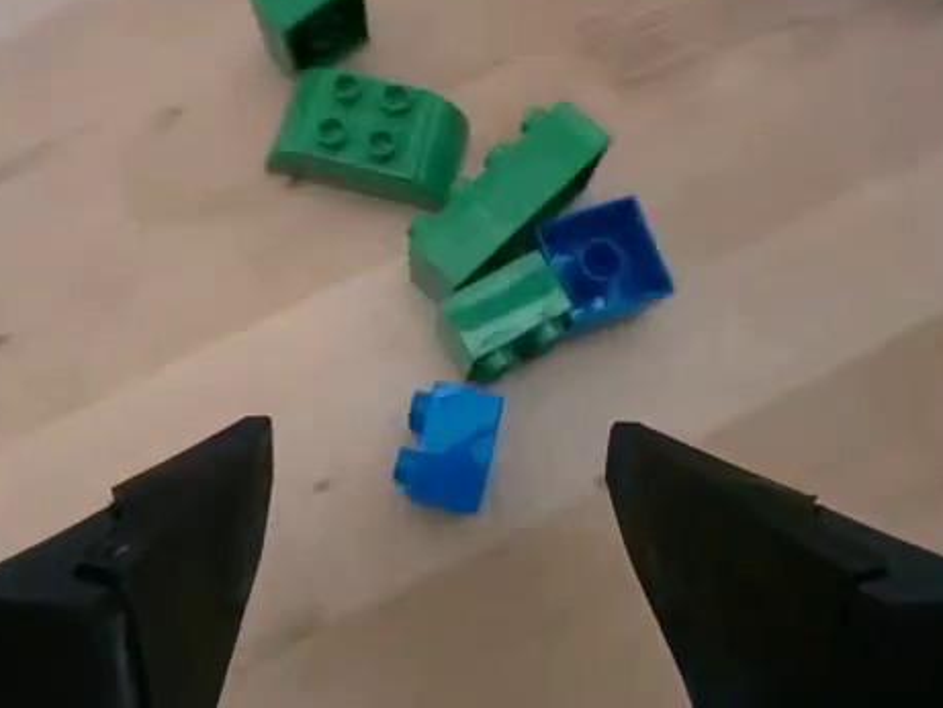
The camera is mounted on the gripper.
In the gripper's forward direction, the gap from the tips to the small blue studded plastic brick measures 5 centimeters.
